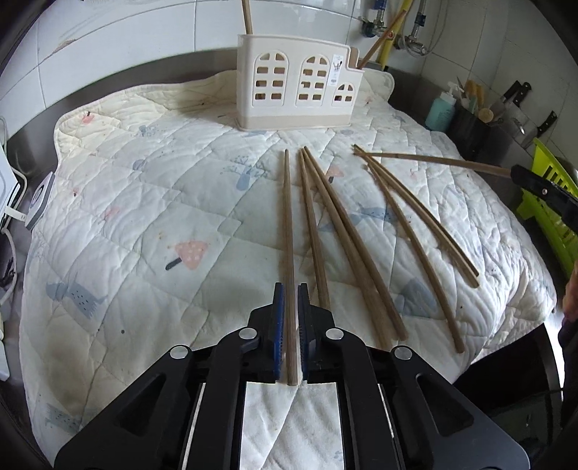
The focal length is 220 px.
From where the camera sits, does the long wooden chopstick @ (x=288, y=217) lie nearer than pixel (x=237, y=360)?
no
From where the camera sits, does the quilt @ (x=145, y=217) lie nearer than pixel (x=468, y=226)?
yes
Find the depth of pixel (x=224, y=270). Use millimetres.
Roughly 156 millimetres.
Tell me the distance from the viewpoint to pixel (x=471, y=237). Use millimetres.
It's roughly 213 millimetres from the lens.
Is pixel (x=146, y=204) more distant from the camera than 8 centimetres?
yes
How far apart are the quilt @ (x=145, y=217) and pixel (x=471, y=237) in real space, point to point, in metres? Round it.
roughly 0.37 metres
